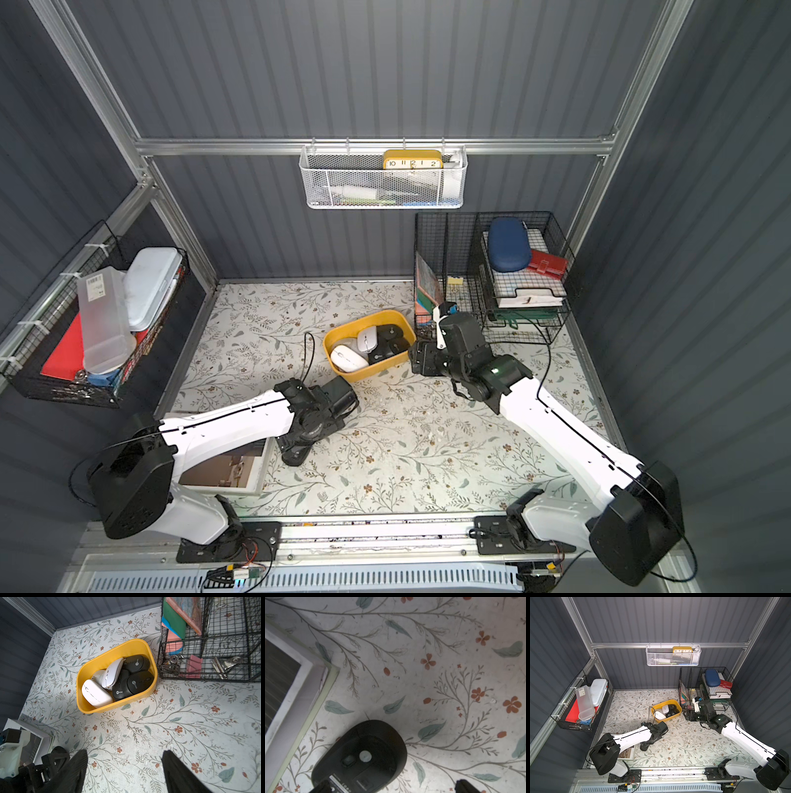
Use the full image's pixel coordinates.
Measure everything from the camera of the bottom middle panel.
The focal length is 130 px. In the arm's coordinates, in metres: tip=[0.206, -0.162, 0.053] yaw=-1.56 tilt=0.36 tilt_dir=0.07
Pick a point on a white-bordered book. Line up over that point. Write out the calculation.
White-bordered book: at (291, 709)
Going straight down, the gripper lands at: (392, 774)
Offset right in the image ≈ -0.077 m
Offset up in the image ≈ 0.053 m
Image right, in the arm's axes = (cos(yaw), sin(yaw)) = (cos(-1.56), sin(-1.56)) = (0.011, -1.000)
Image up, in the arm's axes = (-sin(yaw), cos(yaw)) = (1.000, 0.011)
Move = offset right * image right + offset up * image up = -0.077 * (0.011, -1.000) + 0.053 * (1.000, 0.011) = (0.052, 0.078) m
New position = tip + move = (0.206, -0.162) + (0.052, 0.078) = (0.258, -0.084) m
Length of the move = sqrt(0.052^2 + 0.078^2) = 0.094 m
Lined up before the move (within 0.02 m)? 0.094 >= 0.02, so no
